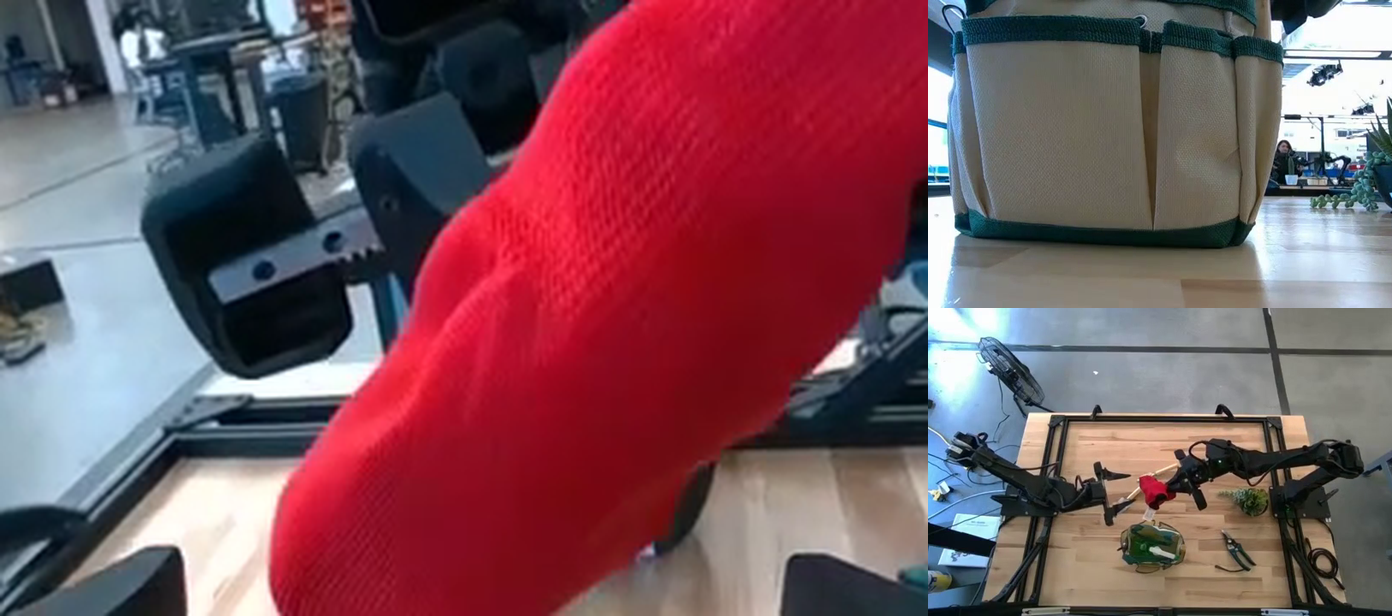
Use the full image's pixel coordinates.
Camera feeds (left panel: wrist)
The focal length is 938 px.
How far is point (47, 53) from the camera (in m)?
5.163
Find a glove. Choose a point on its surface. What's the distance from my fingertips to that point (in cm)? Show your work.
Where the fingertips would meet: pixel (491, 608), depth ≈ 11.0 cm
Glove: pixel (633, 294), depth ≈ 12.0 cm
Ahead = object depth − fingertip depth = 12.0 − 11.0 = 1.0 cm
Right of the fingertips ≈ 1.9 cm
Down from the fingertips ≈ -3.8 cm
Distance = √(ahead² + right² + down²) = √(1.0² + 1.9² + (-3.8)²) = 4.4 cm
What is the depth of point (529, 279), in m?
0.126
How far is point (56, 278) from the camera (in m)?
4.696
